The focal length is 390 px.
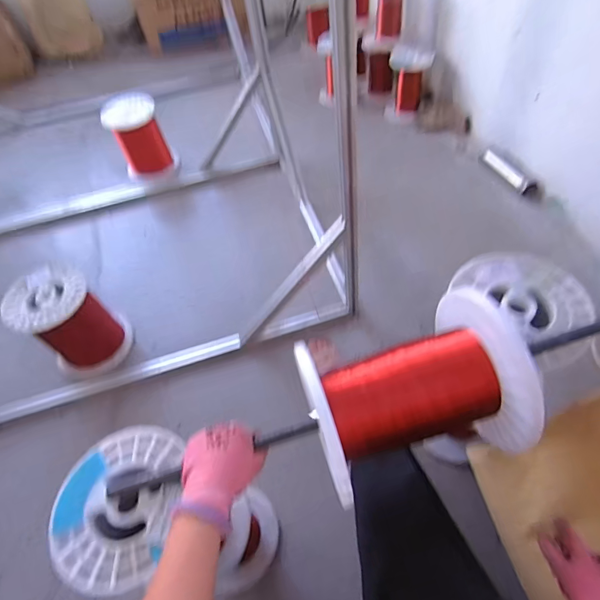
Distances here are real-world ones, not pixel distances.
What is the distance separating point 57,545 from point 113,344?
2.377ft

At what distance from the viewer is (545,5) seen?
43.88 inches

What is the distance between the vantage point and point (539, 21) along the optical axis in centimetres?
114.8

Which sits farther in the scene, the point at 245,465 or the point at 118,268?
the point at 118,268

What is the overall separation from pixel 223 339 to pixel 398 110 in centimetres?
122.1

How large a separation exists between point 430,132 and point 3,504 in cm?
175.4

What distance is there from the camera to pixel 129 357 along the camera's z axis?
111.2 centimetres

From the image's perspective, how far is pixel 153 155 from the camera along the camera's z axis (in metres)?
1.53

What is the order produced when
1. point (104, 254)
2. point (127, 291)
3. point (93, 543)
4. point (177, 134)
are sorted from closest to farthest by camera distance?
point (93, 543)
point (127, 291)
point (104, 254)
point (177, 134)

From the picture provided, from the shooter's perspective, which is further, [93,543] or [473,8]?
[473,8]

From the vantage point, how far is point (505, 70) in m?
1.32

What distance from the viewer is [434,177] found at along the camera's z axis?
5.429 feet

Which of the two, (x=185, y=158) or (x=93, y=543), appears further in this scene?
(x=185, y=158)

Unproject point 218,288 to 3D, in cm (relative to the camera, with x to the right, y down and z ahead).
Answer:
(-25.3, -3.3, 124.9)

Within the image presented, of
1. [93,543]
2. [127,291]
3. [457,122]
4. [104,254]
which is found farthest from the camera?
[457,122]

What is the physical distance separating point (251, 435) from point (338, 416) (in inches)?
4.31

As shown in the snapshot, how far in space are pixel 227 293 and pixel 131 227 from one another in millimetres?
498

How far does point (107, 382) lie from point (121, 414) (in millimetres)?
105

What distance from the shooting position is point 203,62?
2.44 metres

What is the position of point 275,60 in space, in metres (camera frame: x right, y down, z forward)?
(-0.127, -1.282, 2.196)

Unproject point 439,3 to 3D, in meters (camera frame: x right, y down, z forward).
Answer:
(0.532, -1.119, 1.520)

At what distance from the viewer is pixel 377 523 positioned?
50.8cm

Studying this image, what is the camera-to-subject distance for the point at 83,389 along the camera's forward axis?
3.446 feet
